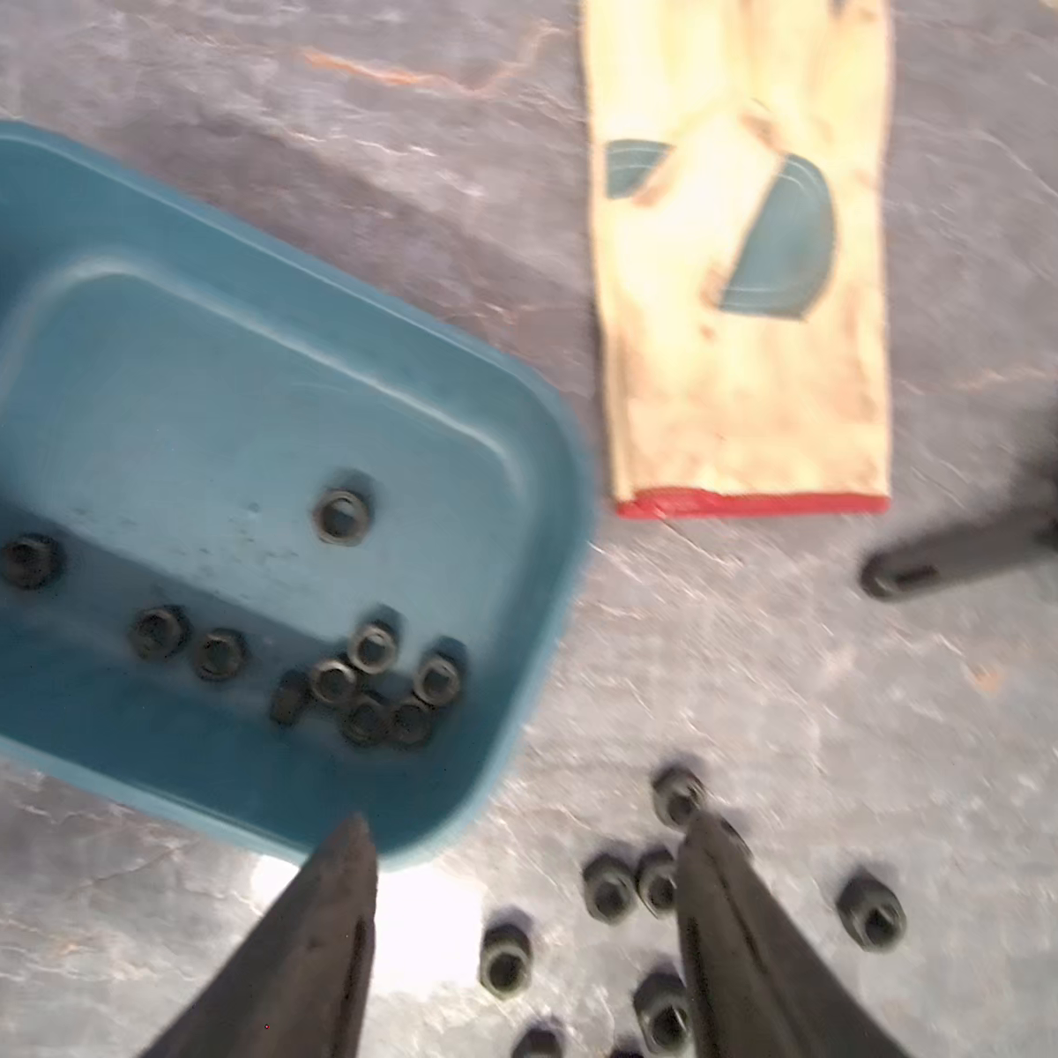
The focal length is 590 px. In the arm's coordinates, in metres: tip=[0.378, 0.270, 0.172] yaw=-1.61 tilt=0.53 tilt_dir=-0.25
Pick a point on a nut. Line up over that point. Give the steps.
Nut: pixel (607, 879)
Spot straight below the gripper: (476, 668)
Offset right in the image ≈ 0.056 m
Offset up in the image ≈ -0.083 m
Image right, in the arm's axes = (cos(yaw), sin(yaw)) = (cos(-1.61), sin(-1.61)) = (-0.039, -0.999)
Image up, in the arm's axes = (-sin(yaw), cos(yaw)) = (0.999, -0.039)
Move = offset right × image right + offset up × image up = 0.056 × (-0.039, -0.999) + (-0.083) × (0.999, -0.039) = (-0.085, -0.053) m
Target = tip + move = (0.378, 0.270) + (-0.085, -0.053) = (0.293, 0.217) m
Distance to move = √((-0.085)² + (-0.053)²) = 0.100 m
Lined up already (within 0.02 m)? 0.100 ≥ 0.02, so no
